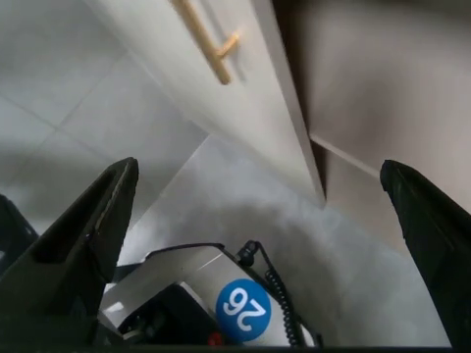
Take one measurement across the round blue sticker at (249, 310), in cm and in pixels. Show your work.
Real size ≈ 9.9 cm
Edge pixels: (216, 310), (270, 310)
Size in pixels = 270 - 216 = 54 px
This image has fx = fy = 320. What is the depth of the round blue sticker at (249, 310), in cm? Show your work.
Distance = focal length × real size / size in pixels = 320 × 9.9 / 54 = 58.7 cm
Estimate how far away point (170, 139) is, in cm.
85.5
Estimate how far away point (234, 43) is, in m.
0.260
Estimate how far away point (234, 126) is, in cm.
54.0
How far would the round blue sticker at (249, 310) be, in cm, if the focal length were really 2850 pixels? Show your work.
Distance = focal length × real size / size in pixels = 2850 × 9.9 / 54 = 522.5 cm
